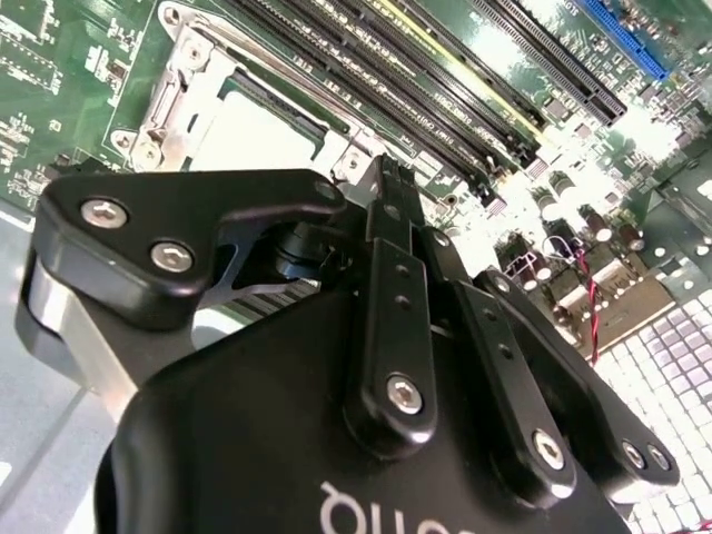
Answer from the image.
Q1. Which is the more faraway one, the point at (668, 462) or the point at (197, 98)?
A1. point at (197, 98)

Q2. How far does the point at (371, 359) lie from the point of view of this shot? (in centimetres) A rough figure will do. Leave out the unit.
A2. 7

Q3. In terms of depth, which comes first from the camera: the point at (21, 399) or the point at (137, 282)?
A3. point at (137, 282)

